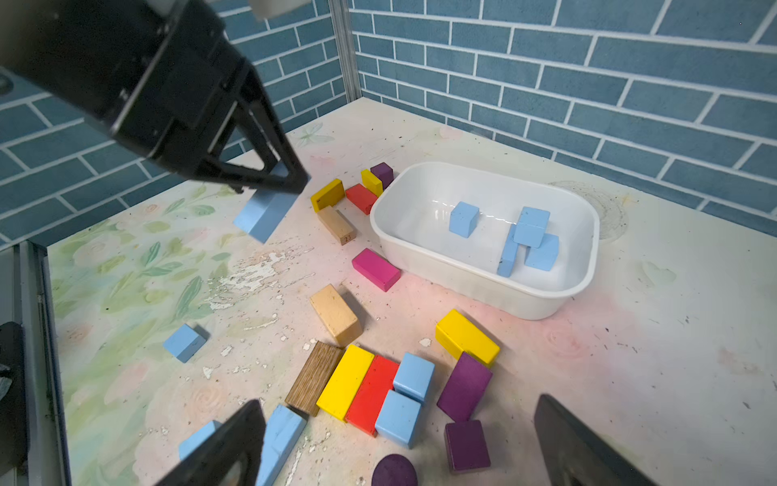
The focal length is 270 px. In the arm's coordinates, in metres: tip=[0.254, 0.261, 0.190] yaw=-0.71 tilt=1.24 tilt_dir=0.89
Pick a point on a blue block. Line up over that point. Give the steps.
Blue block: at (417, 370)
Going straight down, the gripper lands at: (407, 470)
Gap right in the picture ≈ 0.010 m
Gap up in the picture ≈ 0.073 m
Picture right, in the arm's axes = (cos(yaw), sin(yaw)) = (cos(-0.71), sin(-0.71)) = (0.758, -0.652)
Picture up, in the arm's axes = (-sin(yaw), cos(yaw)) = (0.652, 0.758)
Move = gap right × picture right + gap up × picture up = 0.010 × (0.758, -0.652) + 0.073 × (0.652, 0.758) = (0.055, 0.049) m
Target = tip + move = (0.254, 0.261) + (0.055, 0.049) = (0.309, 0.310) m
Length of the move = √(0.055² + 0.049²) = 0.074 m
Already lined up (within 0.02 m)? 0.074 ≥ 0.02, so no
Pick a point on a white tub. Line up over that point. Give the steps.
White tub: at (457, 262)
Going straight down, the gripper lands at: (407, 470)
Gap right in the picture ≈ 0.056 m
Gap up in the picture ≈ 0.160 m
Picture right, in the arm's axes = (cos(yaw), sin(yaw)) = (cos(-0.71), sin(-0.71)) = (0.758, -0.652)
Picture up, in the arm's axes = (-sin(yaw), cos(yaw)) = (0.652, 0.758)
Move = gap right × picture right + gap up × picture up = 0.056 × (0.758, -0.652) + 0.160 × (0.652, 0.758) = (0.147, 0.085) m
Target = tip + move = (0.254, 0.261) + (0.147, 0.085) = (0.401, 0.346) m
Length of the move = √(0.147² + 0.085²) = 0.170 m
Already lined up (within 0.02 m)? 0.170 ≥ 0.02, so no
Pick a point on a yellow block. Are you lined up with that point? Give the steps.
Yellow block: at (336, 399)
Going straight down, the gripper lands at: (407, 470)
Gap right in the picture ≈ -0.067 m
Gap up in the picture ≈ 0.056 m
Picture right, in the arm's axes = (cos(yaw), sin(yaw)) = (cos(-0.71), sin(-0.71)) = (0.758, -0.652)
Picture up, in the arm's axes = (-sin(yaw), cos(yaw)) = (0.652, 0.758)
Move = gap right × picture right + gap up × picture up = -0.067 × (0.758, -0.652) + 0.056 × (0.652, 0.758) = (-0.014, 0.086) m
Target = tip + move = (0.254, 0.261) + (-0.014, 0.086) = (0.240, 0.347) m
Length of the move = √((-0.014)² + 0.086²) = 0.087 m
Lined up (within 0.02 m)? 0.087 ≥ 0.02, so no
